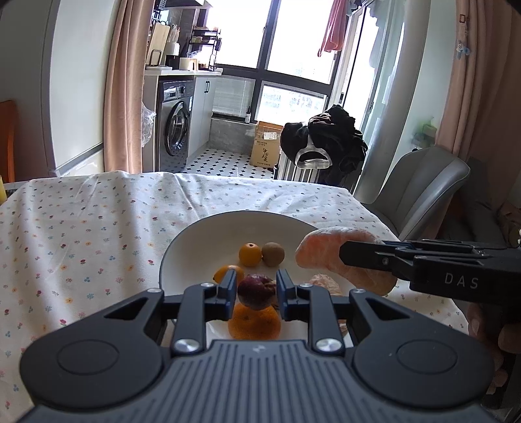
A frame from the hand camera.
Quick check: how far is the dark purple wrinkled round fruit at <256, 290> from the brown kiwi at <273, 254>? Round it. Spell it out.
fourteen centimetres
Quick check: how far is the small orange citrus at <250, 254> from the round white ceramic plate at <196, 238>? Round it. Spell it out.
six centimetres
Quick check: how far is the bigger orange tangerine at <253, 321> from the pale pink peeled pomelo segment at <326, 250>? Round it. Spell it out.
eight centimetres
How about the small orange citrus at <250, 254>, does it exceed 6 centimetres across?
no
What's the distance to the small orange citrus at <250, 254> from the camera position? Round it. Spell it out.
twenty-six centimetres
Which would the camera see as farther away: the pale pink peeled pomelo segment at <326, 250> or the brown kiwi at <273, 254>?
the brown kiwi
